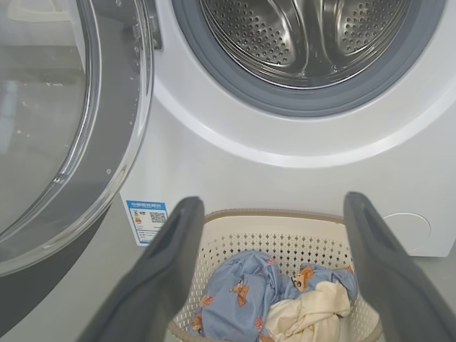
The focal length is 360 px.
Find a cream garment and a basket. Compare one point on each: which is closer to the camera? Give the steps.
Cream garment: at (301, 325), depth ≈ 47.5 cm
Basket: at (298, 237), depth ≈ 58.3 cm
Compare the depths: 47.5 < 58.3
Closer to the camera: cream garment
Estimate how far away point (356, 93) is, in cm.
48.6
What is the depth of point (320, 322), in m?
0.48
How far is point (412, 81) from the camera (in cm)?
47.7
